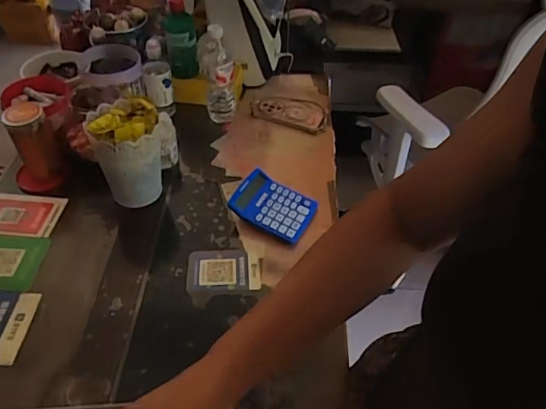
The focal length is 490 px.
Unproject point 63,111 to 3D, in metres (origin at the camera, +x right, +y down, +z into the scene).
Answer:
(-0.420, -0.187, 0.983)

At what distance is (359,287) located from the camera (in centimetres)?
42.4

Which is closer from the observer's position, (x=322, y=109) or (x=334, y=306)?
(x=334, y=306)

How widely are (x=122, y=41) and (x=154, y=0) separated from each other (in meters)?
0.193

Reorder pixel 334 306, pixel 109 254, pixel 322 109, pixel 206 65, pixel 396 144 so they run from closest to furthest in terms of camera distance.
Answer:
pixel 334 306
pixel 109 254
pixel 206 65
pixel 322 109
pixel 396 144

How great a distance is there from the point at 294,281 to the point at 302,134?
752 millimetres

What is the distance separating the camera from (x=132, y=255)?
1108 millimetres

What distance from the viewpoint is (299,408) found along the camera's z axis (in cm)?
70.0

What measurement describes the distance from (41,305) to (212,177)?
402 mm

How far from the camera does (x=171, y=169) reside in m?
1.050

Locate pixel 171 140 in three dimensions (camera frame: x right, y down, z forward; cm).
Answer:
(-21.0, -13.3, 101.3)

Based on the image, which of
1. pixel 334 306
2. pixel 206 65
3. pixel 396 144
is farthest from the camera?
pixel 396 144

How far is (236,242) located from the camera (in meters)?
0.900

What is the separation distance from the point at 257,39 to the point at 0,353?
84.2 cm

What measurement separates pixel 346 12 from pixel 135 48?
0.970 metres

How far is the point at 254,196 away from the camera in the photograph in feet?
3.099

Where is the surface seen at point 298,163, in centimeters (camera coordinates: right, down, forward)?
(5.5, -8.9, 105.3)

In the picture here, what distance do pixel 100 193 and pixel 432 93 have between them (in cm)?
163.1

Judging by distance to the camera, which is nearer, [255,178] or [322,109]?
[255,178]

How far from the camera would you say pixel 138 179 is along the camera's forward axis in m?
0.901

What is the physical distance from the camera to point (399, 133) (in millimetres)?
1341

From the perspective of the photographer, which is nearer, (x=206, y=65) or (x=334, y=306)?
(x=334, y=306)

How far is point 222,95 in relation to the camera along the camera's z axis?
1124mm
